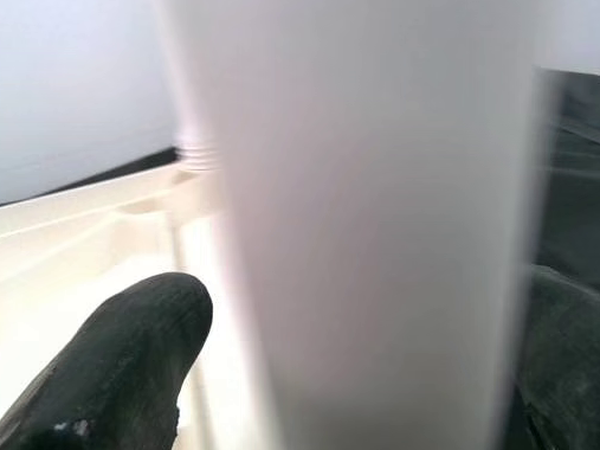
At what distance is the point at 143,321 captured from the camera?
2.94 inches

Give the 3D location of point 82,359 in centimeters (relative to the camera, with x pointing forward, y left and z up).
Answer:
(6.4, 2.9, -1.8)

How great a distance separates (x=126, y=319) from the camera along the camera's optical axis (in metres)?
0.074

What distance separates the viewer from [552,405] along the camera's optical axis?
0.245 ft

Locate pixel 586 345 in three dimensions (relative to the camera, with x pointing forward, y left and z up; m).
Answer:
(0.071, -0.043, -0.018)

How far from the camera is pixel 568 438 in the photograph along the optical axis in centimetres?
7.1

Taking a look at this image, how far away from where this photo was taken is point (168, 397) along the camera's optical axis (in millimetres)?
76

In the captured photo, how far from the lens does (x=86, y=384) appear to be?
0.060 meters

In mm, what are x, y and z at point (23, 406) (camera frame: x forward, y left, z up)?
(59, 35, -23)

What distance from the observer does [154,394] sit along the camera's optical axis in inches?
2.80

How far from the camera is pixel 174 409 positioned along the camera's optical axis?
8.3 cm

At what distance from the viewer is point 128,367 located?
0.066 meters
